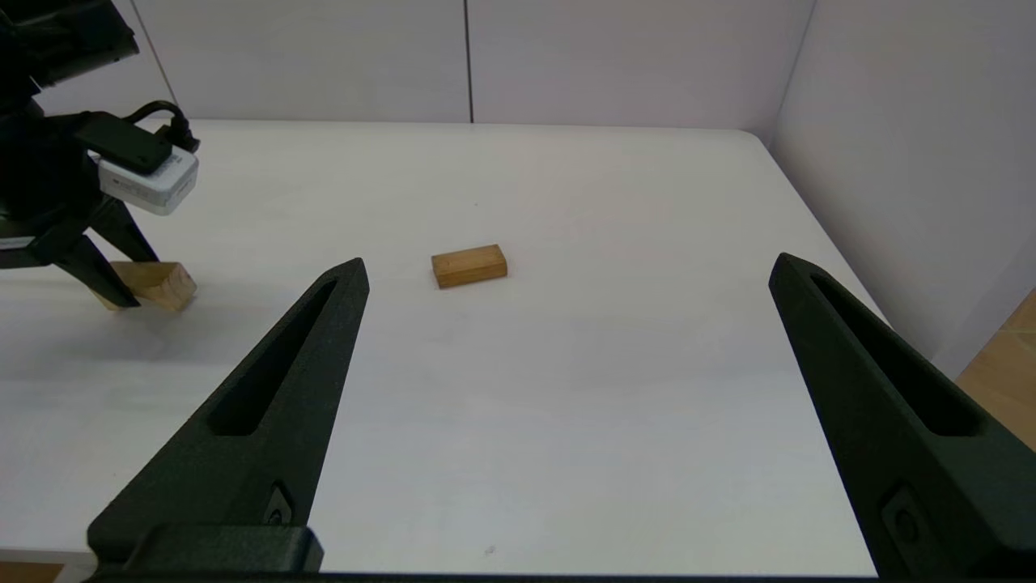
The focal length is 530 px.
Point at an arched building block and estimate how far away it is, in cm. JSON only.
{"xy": [152, 282], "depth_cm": 40.7}
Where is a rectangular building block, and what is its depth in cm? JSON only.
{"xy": [469, 265], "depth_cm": 44.6}
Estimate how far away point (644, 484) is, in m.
0.315
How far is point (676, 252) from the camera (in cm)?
48.9
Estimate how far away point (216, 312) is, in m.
0.426
